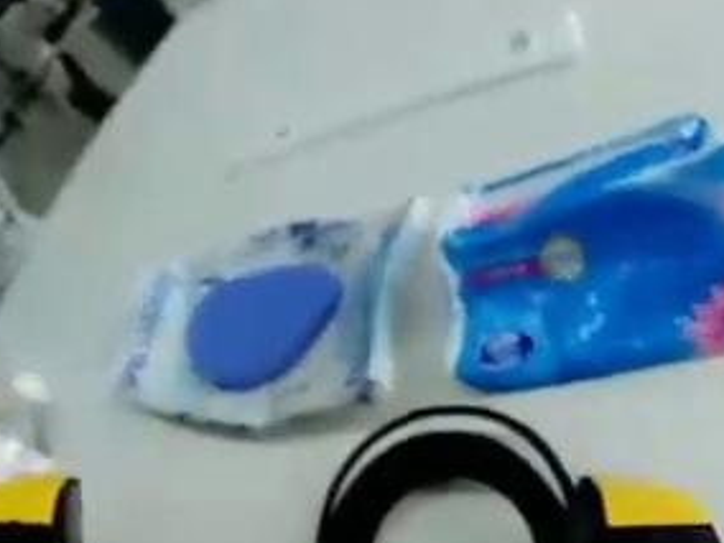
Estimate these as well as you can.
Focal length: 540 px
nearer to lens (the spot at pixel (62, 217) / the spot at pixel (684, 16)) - the spot at pixel (684, 16)
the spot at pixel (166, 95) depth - 68.0 cm
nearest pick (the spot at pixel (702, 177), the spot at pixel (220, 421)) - the spot at pixel (702, 177)
